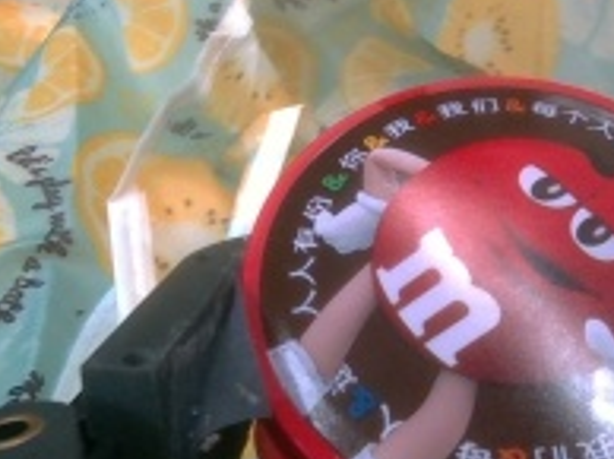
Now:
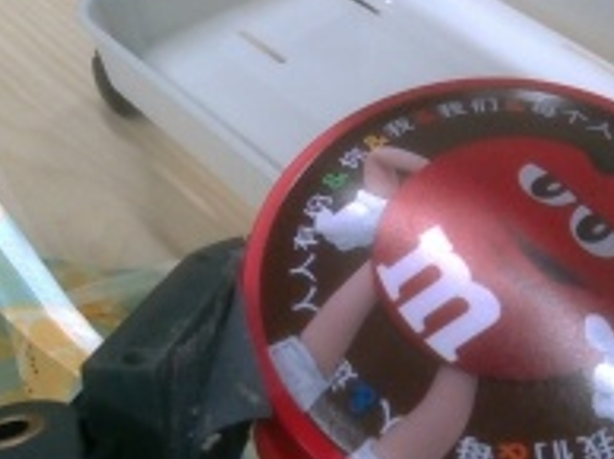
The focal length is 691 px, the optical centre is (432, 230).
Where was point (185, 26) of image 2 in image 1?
out of view
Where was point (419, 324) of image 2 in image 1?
moved
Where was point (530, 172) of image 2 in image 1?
moved
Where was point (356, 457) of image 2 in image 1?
moved
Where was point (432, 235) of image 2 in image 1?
moved
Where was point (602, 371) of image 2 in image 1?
moved
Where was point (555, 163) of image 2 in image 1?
moved
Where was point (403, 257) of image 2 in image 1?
moved
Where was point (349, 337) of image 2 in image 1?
moved
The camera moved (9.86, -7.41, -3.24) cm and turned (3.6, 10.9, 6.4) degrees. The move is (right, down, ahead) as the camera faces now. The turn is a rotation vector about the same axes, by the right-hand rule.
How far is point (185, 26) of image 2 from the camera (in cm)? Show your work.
Match in image 1: out of view, so can't triangulate
Depth: about 33.0 cm
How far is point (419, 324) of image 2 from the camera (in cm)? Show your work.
Match in image 1: it moved, so can't triangulate
Depth: about 7.8 cm
